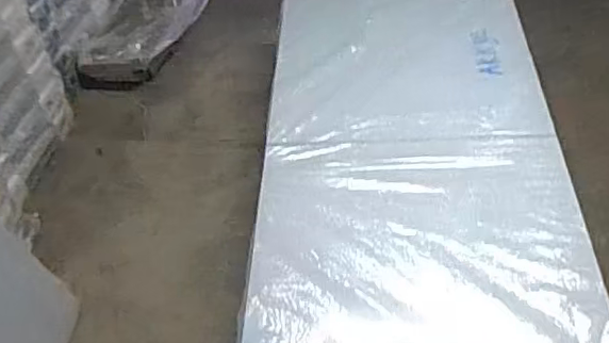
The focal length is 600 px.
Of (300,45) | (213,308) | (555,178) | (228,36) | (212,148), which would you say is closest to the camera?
(555,178)

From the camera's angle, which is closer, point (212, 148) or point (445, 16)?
point (445, 16)

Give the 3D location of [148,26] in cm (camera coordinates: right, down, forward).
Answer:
(-59.8, -55.5, 239.2)

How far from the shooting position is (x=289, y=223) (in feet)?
4.80

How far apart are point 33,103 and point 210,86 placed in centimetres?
63.4

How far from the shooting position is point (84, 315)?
1.71 meters

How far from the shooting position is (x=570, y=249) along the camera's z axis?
1.33 meters

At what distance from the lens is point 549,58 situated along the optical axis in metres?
2.52

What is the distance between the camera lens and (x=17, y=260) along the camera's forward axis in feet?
5.13

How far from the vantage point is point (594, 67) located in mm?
2399

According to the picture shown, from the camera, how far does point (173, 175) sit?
216.5 cm

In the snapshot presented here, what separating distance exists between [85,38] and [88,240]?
0.85 m

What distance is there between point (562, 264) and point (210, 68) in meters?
1.58

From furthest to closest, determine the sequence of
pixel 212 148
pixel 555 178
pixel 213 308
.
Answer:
1. pixel 212 148
2. pixel 213 308
3. pixel 555 178

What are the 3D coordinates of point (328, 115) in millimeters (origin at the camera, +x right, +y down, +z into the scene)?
(70, -158, 1737)

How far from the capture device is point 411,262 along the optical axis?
1348 mm

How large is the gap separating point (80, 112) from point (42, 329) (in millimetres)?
947

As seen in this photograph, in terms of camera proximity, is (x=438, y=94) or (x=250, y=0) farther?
(x=250, y=0)

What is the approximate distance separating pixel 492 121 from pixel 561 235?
432 mm

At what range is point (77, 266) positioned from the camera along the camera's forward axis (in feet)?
6.02

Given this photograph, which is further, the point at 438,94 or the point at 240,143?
the point at 240,143

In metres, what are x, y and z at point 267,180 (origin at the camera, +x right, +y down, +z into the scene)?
(-0.095, 0.025, 1.577)

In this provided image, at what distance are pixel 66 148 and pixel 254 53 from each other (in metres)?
0.83
